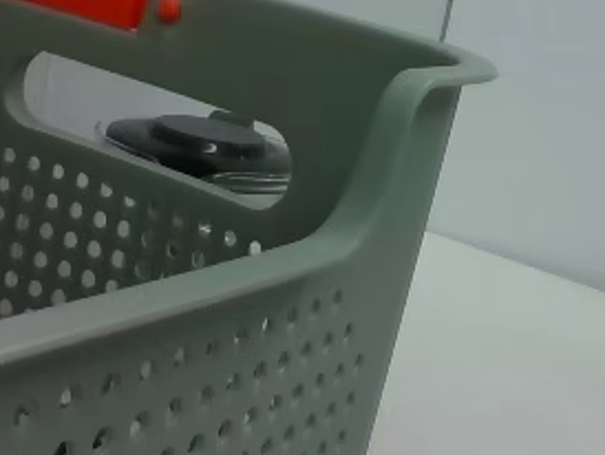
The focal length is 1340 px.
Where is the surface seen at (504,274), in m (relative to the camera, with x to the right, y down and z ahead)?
(0.127, 0.030, 0.847)

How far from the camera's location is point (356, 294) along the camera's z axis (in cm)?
31.2

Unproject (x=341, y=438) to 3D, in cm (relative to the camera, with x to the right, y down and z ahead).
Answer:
(1.0, 5.2, 33.6)

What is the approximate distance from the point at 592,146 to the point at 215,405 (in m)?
0.633

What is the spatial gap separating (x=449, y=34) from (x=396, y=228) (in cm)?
58.9

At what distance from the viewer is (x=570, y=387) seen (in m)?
0.674

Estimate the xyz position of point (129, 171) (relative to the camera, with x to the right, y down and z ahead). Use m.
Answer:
(-0.055, -0.018, 0.430)

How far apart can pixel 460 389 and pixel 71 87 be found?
9.03 inches

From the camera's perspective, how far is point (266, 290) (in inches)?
10.08

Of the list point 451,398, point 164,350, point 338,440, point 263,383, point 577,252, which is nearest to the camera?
point 164,350

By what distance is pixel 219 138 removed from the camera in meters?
0.528

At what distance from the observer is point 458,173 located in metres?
0.902

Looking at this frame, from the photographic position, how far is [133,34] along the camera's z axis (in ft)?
1.382

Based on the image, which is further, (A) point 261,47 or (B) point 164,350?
(A) point 261,47

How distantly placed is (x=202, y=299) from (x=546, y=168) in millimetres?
665

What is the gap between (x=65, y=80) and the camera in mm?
598

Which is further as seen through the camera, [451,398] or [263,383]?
[451,398]

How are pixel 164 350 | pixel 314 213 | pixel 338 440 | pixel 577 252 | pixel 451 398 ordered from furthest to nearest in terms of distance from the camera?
1. pixel 577 252
2. pixel 451 398
3. pixel 314 213
4. pixel 338 440
5. pixel 164 350

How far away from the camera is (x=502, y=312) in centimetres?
76.8

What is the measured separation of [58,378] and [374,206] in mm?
91

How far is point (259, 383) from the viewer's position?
28.2 centimetres

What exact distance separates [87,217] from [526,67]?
19.40 inches

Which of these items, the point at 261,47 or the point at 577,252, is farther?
the point at 577,252
